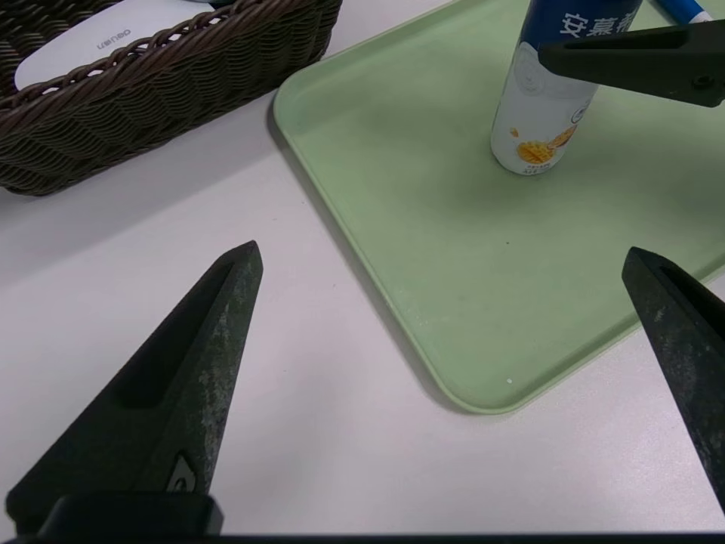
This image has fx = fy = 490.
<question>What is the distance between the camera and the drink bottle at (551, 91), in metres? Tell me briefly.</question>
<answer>The range from the camera to the drink bottle at (551, 91) is 0.241 m.</answer>
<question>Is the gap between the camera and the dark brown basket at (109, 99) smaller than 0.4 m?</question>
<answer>Yes</answer>
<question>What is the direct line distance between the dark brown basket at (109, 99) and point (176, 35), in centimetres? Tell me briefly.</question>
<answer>The Euclidean distance from the dark brown basket at (109, 99) to point (176, 35) measures 5.0 cm.</answer>
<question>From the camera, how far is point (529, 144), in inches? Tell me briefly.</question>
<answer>Point (529, 144) appears at a camera distance of 11.2 in.</answer>
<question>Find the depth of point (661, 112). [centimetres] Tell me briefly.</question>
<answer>Looking through the camera, point (661, 112) is about 33.3 cm away.</answer>
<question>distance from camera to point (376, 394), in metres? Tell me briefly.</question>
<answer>The z-distance from the camera to point (376, 394) is 0.285 m.</answer>
